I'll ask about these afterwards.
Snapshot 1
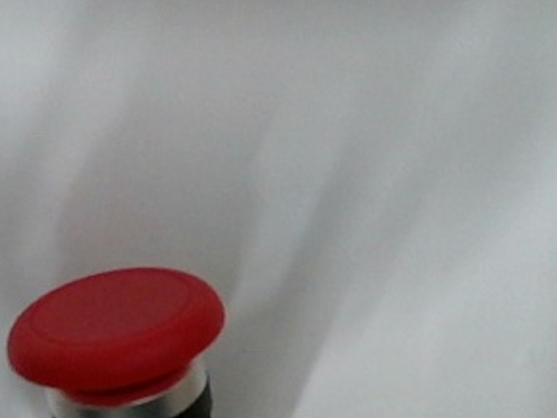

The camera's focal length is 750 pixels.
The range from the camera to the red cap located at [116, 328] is 13.0 cm.
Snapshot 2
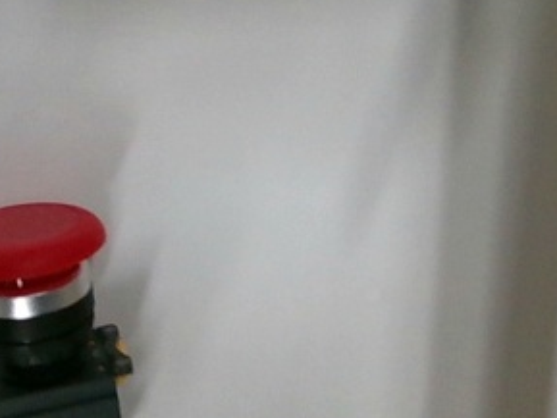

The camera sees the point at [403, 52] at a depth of 23.4 cm.
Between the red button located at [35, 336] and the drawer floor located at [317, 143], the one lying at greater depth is the drawer floor.
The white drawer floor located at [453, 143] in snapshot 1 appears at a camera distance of 18.0 cm.
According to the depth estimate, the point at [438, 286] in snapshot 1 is 19.1 cm from the camera.
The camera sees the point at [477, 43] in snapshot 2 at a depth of 24.3 cm.
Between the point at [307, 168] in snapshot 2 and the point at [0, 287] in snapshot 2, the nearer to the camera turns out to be the point at [0, 287] in snapshot 2.
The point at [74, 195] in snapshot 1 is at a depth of 17.3 cm.
